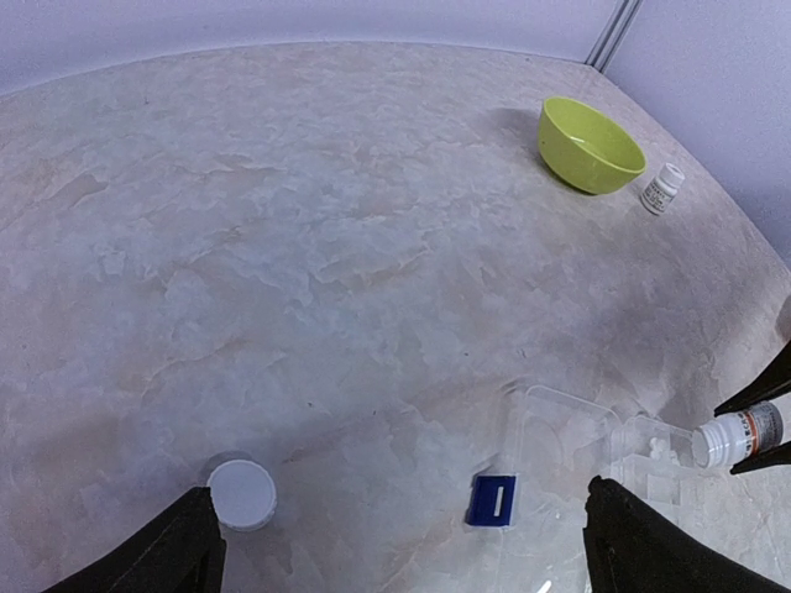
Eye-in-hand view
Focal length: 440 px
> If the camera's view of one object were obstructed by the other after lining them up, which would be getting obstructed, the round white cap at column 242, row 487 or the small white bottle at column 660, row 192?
The small white bottle.
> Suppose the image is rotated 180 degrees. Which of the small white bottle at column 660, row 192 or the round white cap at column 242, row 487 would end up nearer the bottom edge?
The small white bottle.
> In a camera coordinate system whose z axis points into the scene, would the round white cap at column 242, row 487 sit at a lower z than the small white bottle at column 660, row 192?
Yes.
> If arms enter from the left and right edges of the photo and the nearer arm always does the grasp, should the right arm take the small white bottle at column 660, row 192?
Yes.
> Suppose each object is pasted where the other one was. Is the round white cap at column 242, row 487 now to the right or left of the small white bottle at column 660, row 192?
Right.
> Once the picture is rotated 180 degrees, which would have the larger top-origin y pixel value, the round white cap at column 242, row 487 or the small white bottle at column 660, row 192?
The small white bottle.
